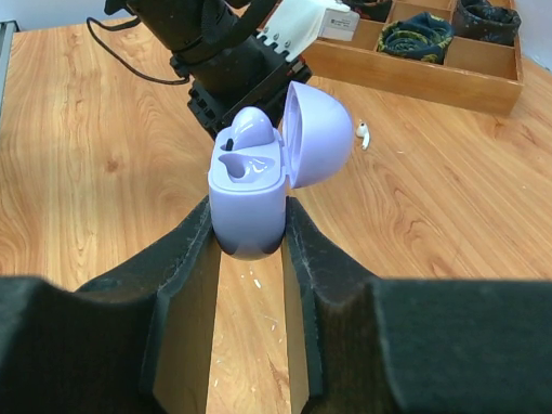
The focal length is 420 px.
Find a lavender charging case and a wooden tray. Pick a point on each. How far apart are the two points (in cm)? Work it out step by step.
Lavender charging case: at (248, 175), depth: about 11.2 cm
Wooden tray: at (480, 77), depth: about 48.5 cm
Difference in the image plane: about 26.5 cm
Depth difference = 48.5 - 11.2 = 37.3 cm
Distance = sqrt(difference in the image plane^2 + depth difference^2) = sqrt(26.5^2 + 37.3^2) = 45.8 cm
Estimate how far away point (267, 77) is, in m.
0.330
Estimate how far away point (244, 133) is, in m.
0.124
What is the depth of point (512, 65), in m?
0.525
